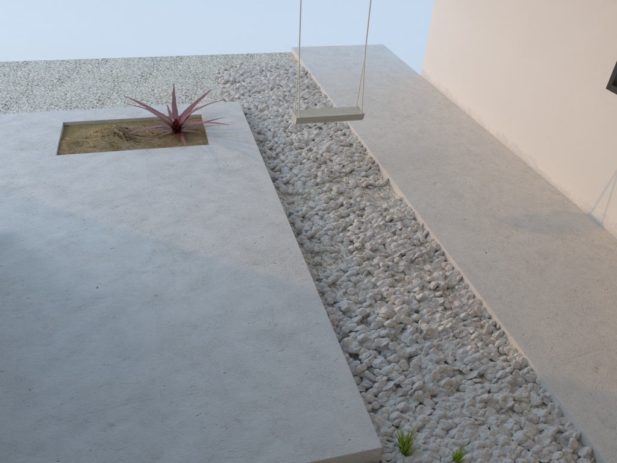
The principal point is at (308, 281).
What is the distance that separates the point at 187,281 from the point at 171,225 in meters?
0.52

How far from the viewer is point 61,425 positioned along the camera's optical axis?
1.96 m

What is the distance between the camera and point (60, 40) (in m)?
7.90

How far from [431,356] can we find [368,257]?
80cm

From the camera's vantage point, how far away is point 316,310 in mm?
2496

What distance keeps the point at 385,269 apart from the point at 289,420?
1.17 metres

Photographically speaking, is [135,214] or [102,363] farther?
[135,214]

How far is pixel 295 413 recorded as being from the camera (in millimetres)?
2043

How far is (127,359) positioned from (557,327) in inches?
78.4

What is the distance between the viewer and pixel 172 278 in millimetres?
2627

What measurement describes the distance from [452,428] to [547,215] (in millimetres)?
1839

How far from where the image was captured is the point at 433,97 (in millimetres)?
4861

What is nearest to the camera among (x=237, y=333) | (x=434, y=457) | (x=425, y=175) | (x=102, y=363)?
(x=434, y=457)

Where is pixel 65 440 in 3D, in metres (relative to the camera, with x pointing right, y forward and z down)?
(-0.87, 1.91, 0.57)

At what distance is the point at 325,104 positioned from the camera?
185 inches

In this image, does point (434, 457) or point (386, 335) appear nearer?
point (434, 457)

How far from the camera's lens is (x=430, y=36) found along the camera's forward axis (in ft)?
16.5

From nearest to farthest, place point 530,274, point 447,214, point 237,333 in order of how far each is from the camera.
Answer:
point 237,333
point 530,274
point 447,214

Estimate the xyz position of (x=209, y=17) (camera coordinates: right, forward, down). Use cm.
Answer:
(-173, 926, -460)

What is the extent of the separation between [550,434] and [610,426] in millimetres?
253

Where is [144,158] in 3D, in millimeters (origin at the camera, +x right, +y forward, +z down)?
(-1104, 3575, -826)

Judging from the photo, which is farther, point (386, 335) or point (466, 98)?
point (466, 98)

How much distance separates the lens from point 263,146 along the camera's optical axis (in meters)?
3.97
